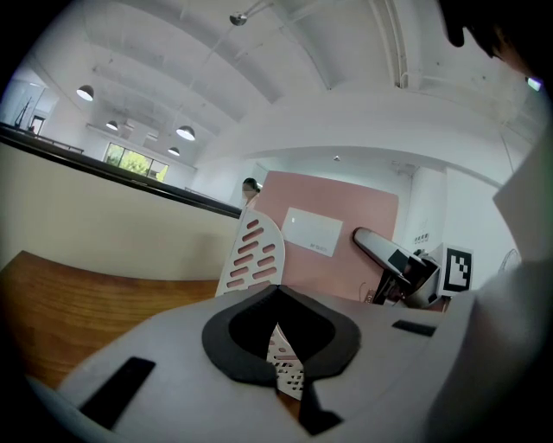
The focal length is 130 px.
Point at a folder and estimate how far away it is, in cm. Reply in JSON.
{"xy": [333, 251], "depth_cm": 16.4}
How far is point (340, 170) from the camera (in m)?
3.029
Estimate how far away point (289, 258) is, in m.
0.180
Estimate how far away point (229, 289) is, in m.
0.217
